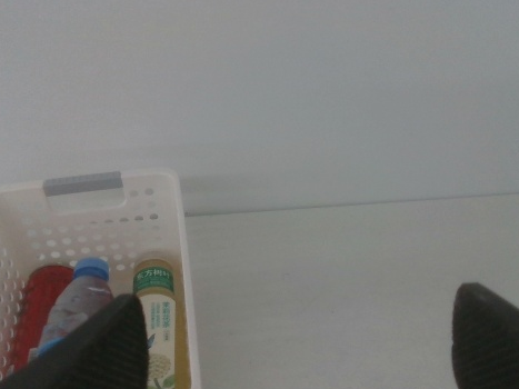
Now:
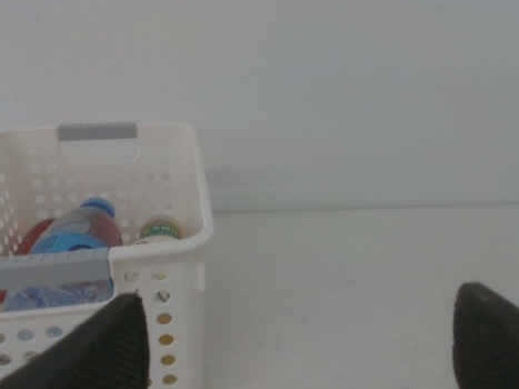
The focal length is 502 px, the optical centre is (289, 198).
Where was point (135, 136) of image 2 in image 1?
[120, 185]
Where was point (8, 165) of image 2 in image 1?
[1, 223]
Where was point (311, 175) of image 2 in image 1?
[296, 179]
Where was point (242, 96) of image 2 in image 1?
[225, 114]
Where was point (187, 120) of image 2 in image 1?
[170, 138]
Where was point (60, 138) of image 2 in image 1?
[48, 194]
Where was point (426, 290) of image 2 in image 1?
[397, 318]
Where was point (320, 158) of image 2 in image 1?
[305, 164]
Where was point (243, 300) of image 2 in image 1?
[233, 334]
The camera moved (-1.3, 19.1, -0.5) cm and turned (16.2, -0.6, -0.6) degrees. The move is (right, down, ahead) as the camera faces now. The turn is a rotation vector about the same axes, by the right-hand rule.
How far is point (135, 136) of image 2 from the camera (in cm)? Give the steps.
Match in image 1: (120, 185)
Lens distortion: small
Corrected for the turn = (120, 185) rotated by (-16.2, 0.6, 0.6) degrees = (120, 328)
Disparity in y = 328 - 136 = 192 px
Pixels from centre = 328 - 198 = 130 px
Depth = (focal length * move down - pixels from centre * move ahead) / disparity = (502 * 19.1 - 130 * (-0.5)) / 192 = (9588.2 - (-65)) / 192 = 9653.2 / 192 = 50.3 cm
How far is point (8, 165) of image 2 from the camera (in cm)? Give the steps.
Match in image 1: (1, 223)
Lens distortion: small
Corrected for the turn = (1, 223) rotated by (-16.2, 0.6, 0.6) degrees = (-9, 367)
Disparity in y = 367 - 165 = 202 px
Pixels from centre = 367 - 198 = 169 px
Depth = (focal length * move down - pixels from centre * move ahead) / disparity = (502 * 19.1 - 169 * (-0.5)) / 202 = (9588.2 - (-84.5)) / 202 = 9672.7 / 202 = 47.9 cm
